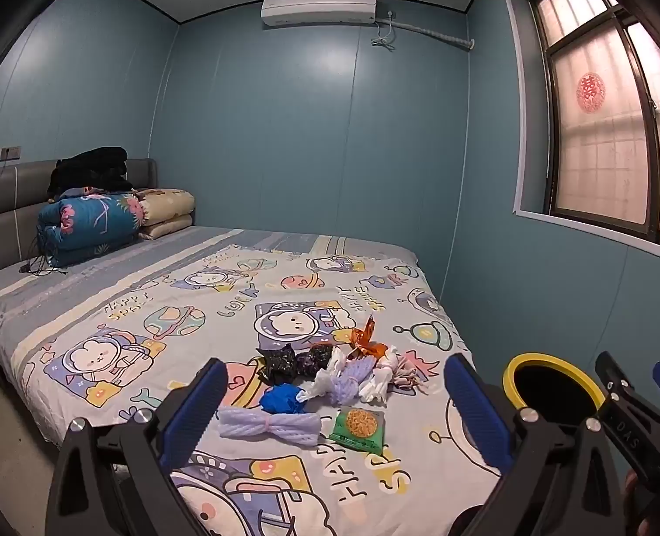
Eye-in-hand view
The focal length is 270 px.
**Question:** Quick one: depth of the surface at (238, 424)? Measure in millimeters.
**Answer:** I'd estimate 317 mm.

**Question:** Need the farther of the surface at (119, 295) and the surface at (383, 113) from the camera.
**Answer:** That's the surface at (383, 113).

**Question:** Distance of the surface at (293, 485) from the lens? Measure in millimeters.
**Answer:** 250 mm from the camera.

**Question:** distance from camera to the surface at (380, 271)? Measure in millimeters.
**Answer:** About 1182 mm from the camera.

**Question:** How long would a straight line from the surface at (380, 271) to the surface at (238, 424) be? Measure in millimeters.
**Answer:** Approximately 957 mm.

